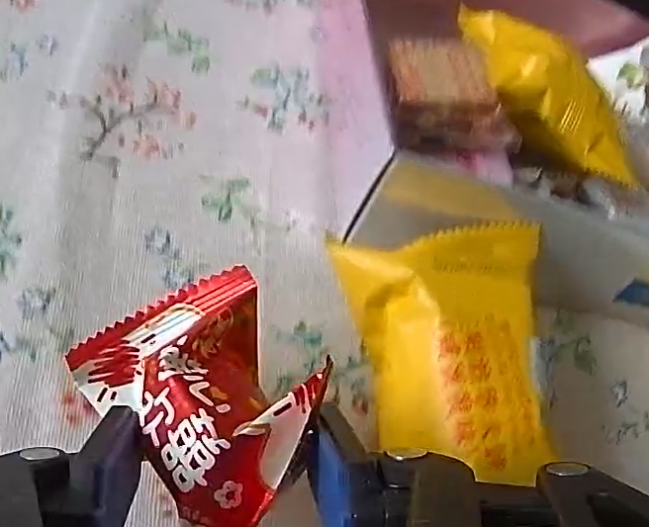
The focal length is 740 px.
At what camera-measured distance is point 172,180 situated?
0.248 meters

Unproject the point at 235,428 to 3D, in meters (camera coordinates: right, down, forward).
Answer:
(-0.017, 0.032, 0.139)

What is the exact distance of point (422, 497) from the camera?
93 mm

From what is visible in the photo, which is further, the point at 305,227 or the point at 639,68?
the point at 639,68

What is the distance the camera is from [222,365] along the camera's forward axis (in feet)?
0.497

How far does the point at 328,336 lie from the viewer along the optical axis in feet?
0.757

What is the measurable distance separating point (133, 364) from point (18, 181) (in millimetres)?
109

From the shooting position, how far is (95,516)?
95 mm

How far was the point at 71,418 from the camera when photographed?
182mm

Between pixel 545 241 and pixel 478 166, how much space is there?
3.6cm

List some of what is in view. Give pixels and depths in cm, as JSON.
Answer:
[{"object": "red snack packet", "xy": [198, 402], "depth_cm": 14.0}, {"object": "yellow packet", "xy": [465, 352], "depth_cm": 18.6}]

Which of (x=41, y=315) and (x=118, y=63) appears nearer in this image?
(x=41, y=315)

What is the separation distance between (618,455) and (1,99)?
25.2 centimetres

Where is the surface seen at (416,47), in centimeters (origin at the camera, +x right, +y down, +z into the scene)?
(3.5, -7.9, 26.3)

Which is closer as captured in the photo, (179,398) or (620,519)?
(620,519)

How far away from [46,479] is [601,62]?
39.4 centimetres

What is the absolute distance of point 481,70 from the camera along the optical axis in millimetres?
256

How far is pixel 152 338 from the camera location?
150 mm
